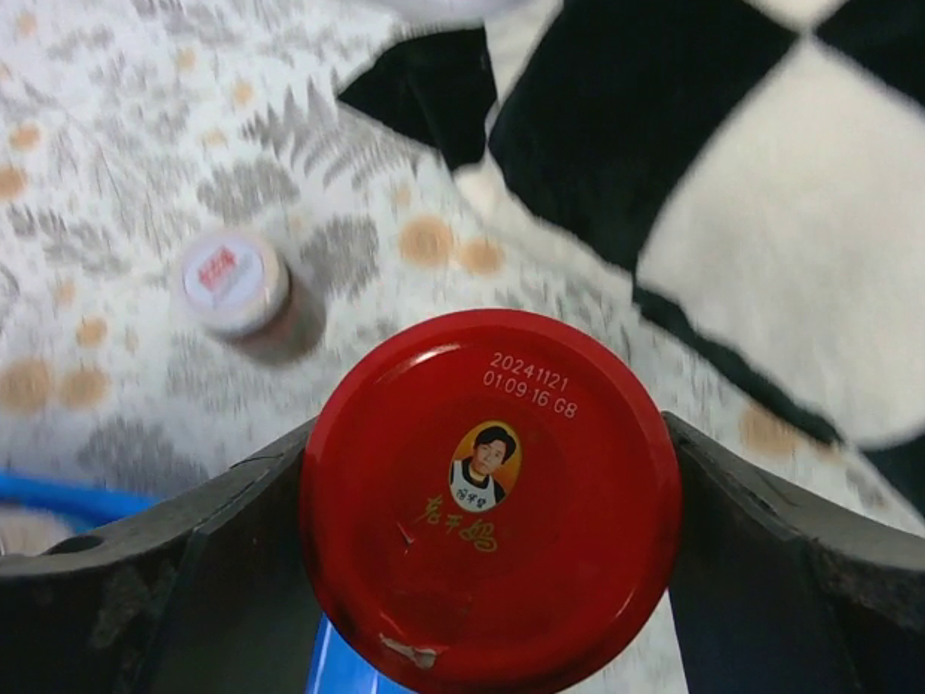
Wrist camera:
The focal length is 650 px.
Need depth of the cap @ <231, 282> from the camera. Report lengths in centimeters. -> ~34.7 cm
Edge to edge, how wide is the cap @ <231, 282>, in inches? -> ~2.5 in
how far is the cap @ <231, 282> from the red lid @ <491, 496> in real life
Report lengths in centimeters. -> ~28.3 cm
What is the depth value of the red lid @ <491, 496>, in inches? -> ~4.3 in
